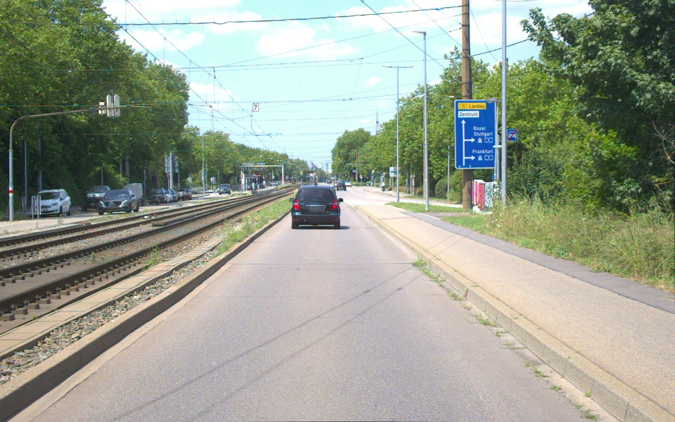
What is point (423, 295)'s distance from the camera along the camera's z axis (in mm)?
17106

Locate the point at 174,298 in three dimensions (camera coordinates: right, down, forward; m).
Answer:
(-2.05, 1.17, 15.38)

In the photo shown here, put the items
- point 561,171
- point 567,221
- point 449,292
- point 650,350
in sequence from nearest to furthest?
point 650,350 < point 449,292 < point 567,221 < point 561,171

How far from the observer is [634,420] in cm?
789

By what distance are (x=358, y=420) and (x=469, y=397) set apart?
1205 millimetres

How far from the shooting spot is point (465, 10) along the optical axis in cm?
5947

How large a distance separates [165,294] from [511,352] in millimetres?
5986

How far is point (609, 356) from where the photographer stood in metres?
10.0

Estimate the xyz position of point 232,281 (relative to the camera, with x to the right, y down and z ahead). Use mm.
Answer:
(-1671, 1200, 19570)

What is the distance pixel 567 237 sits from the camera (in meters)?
22.9

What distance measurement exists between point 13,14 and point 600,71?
1979 inches

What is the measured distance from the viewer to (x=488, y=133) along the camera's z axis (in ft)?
198

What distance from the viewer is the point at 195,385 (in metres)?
9.34

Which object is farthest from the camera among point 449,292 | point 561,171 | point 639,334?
point 561,171

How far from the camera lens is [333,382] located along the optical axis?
9.72 m

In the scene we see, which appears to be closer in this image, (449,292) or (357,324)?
(357,324)

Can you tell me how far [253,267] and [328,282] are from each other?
3.74m

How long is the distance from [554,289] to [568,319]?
3.22m

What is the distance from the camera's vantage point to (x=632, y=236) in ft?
58.4

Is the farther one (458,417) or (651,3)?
(651,3)

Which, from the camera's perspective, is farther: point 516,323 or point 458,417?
point 516,323

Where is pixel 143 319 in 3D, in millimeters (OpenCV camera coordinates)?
(-2087, 1223, 13126)

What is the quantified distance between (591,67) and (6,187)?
6420cm
